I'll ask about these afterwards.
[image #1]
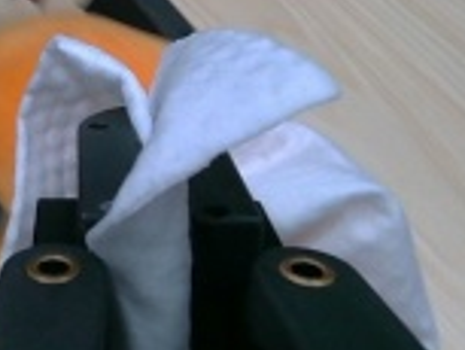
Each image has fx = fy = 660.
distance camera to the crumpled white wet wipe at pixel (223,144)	81 millimeters
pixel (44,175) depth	102 millimeters
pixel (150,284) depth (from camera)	74 millimeters
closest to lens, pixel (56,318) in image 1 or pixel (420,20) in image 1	pixel (56,318) in image 1
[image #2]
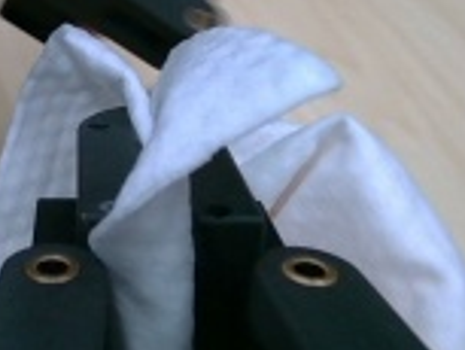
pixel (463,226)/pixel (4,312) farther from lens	pixel (463,226)
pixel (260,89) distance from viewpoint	88 millimeters
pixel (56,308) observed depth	63 millimeters
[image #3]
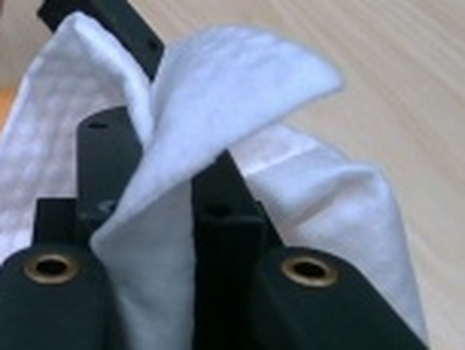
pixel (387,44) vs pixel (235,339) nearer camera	pixel (235,339)
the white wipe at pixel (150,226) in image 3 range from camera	73 millimeters
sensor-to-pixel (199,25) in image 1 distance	319 millimeters
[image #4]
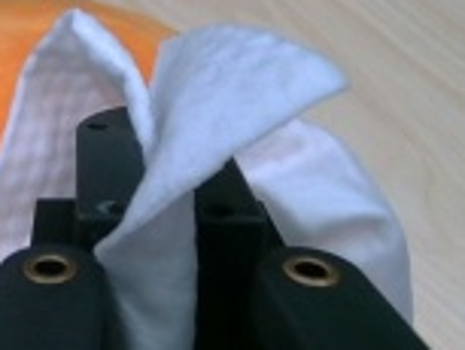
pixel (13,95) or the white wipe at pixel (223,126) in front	the white wipe at pixel (223,126)
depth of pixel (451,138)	259 millimeters
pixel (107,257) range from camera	72 millimeters
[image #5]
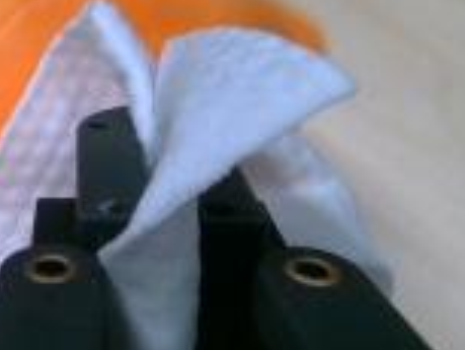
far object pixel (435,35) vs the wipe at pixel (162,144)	pixel (435,35)
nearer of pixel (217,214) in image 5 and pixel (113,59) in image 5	pixel (217,214) in image 5
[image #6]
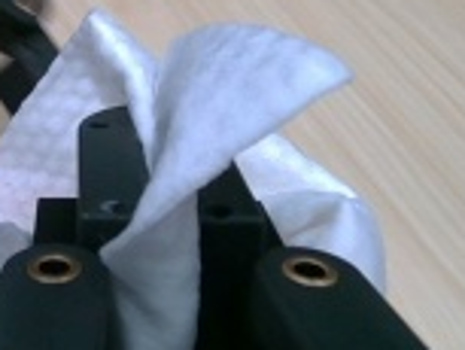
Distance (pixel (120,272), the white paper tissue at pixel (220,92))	29 millimeters
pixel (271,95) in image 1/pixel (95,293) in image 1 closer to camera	pixel (95,293) in image 1
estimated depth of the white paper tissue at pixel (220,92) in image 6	89 millimeters
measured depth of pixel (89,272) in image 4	67 millimeters
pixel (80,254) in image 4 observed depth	70 millimeters
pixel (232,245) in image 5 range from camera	77 millimeters
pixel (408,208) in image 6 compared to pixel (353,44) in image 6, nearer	pixel (408,208) in image 6
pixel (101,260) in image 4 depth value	72 millimeters
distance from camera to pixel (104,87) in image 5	107 millimeters
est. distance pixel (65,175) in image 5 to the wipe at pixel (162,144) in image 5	23 millimeters
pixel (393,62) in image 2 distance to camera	315 millimeters
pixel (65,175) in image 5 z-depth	101 millimeters
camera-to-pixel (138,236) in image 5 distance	73 millimeters
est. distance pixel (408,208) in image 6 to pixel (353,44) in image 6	91 millimeters
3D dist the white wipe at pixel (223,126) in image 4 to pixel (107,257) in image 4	22 millimeters
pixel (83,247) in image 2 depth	77 millimeters
